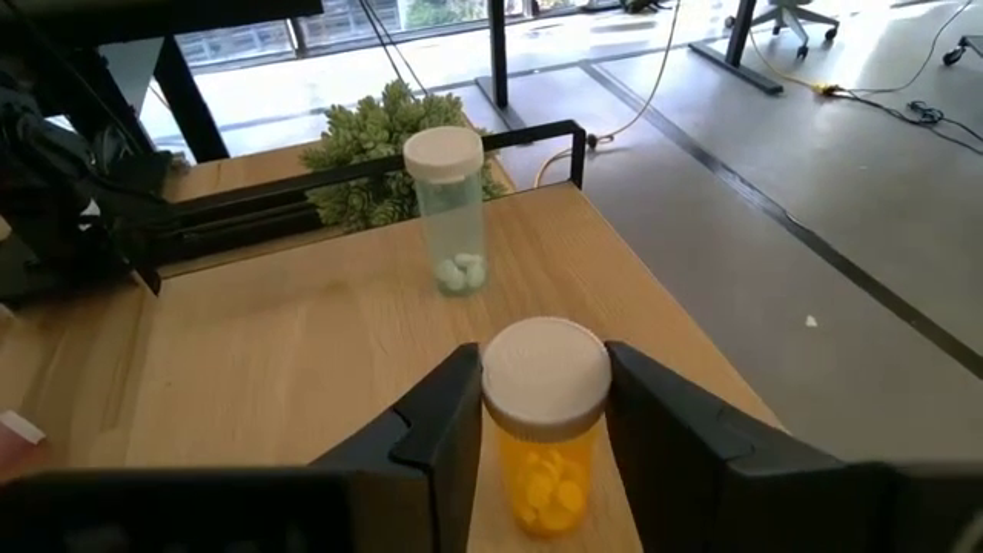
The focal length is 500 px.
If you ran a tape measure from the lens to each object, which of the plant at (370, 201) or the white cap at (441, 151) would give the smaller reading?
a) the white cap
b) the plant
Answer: a
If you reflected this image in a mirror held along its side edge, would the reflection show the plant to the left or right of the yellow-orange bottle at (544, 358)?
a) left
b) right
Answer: b
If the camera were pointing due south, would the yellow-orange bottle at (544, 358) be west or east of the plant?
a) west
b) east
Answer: a
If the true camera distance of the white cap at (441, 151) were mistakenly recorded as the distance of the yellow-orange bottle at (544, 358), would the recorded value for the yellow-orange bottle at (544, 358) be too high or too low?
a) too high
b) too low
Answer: a
